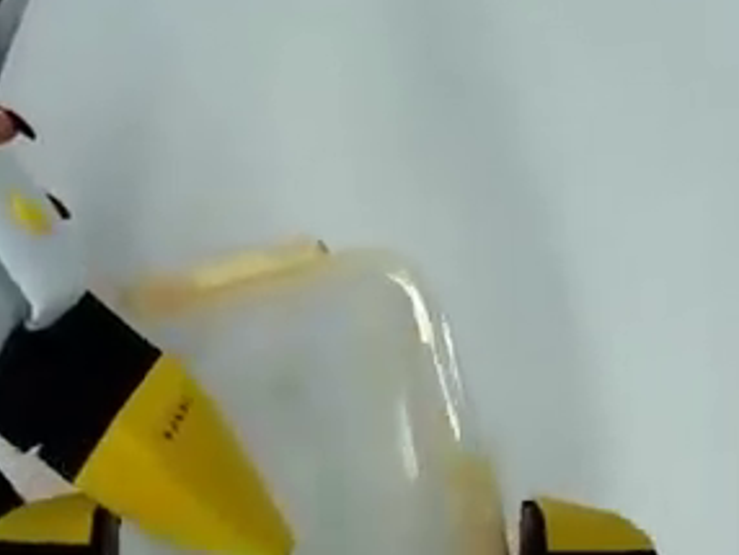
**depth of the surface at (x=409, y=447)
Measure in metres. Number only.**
0.183

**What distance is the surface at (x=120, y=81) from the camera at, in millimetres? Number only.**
278

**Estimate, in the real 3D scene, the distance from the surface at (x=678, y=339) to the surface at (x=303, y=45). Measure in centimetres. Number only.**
21.9

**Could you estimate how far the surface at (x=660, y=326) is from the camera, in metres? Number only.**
0.180

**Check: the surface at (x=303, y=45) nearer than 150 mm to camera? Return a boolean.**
False

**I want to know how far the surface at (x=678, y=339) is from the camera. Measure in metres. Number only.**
0.177

